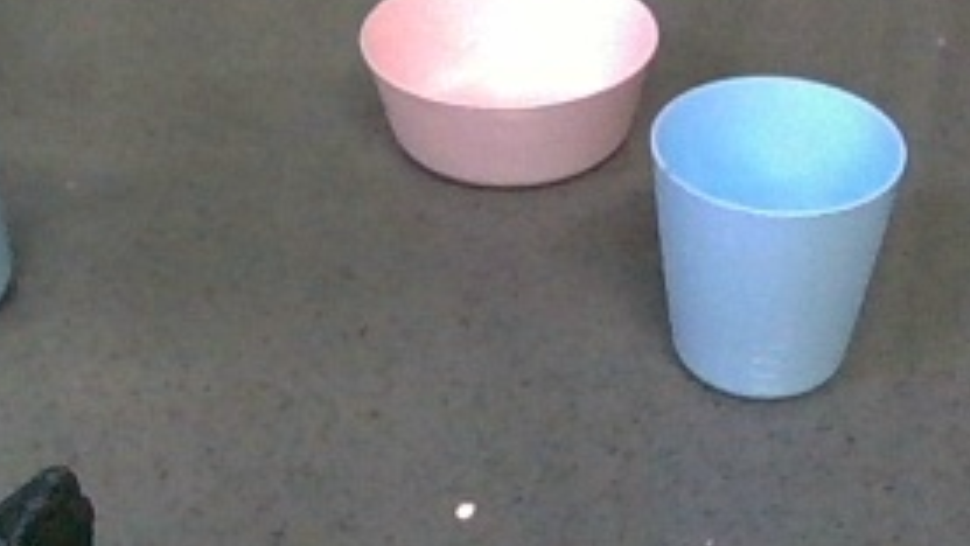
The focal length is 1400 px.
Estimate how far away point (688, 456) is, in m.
0.42
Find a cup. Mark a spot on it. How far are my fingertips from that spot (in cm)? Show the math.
Where the fingertips would meet: at (656, 501), depth ≈ 10.0 cm
Cup: at (775, 169), depth ≈ 46.3 cm
Forward = object depth − fingertip depth = 46.3 − 10.0 = 36.3 cm
Right of the fingertips ≈ 6.8 cm
Down from the fingertips ≈ -2.9 cm
Straight-line distance = √(forward² + right² + down²) = √(36.3² + 6.8² + (-2.9)²) = 37.0 cm
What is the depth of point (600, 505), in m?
0.41
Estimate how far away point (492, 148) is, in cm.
53.4
